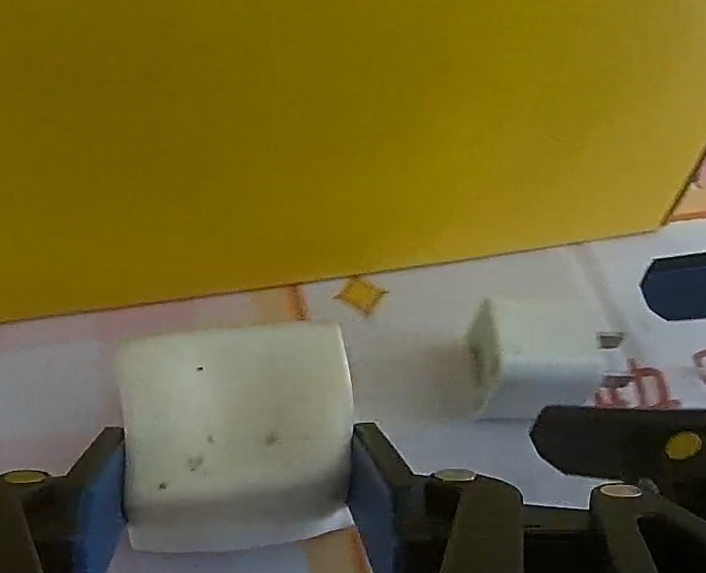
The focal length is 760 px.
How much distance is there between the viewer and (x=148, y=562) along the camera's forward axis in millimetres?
157

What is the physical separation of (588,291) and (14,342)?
0.167 metres

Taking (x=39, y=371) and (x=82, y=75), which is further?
(x=39, y=371)

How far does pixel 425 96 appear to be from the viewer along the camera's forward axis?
166 millimetres

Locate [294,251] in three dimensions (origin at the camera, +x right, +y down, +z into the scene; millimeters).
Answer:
(-15, -9, 197)

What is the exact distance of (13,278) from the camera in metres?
0.174

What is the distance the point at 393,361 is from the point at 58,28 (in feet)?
0.391

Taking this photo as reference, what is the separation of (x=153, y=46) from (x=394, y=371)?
0.344 feet

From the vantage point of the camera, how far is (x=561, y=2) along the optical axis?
0.509 ft

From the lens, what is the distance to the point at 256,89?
151 mm

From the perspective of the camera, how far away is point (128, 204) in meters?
0.166

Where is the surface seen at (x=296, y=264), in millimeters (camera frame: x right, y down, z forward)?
(-15, -6, 202)

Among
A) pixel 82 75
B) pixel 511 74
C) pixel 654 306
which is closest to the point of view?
pixel 82 75

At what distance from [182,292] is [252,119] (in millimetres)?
60

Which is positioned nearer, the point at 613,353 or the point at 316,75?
the point at 316,75

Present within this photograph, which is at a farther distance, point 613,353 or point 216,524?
point 613,353

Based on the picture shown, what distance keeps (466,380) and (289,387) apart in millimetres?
66

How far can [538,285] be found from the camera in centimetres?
22.6

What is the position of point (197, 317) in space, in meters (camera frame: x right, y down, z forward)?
(-0.040, 0.008, 0.197)

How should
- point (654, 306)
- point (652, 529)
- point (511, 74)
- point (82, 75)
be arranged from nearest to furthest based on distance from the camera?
point (652, 529) → point (82, 75) → point (511, 74) → point (654, 306)

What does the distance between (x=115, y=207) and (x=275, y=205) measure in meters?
0.038

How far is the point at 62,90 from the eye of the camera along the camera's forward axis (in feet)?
0.446

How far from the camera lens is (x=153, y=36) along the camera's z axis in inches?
5.24
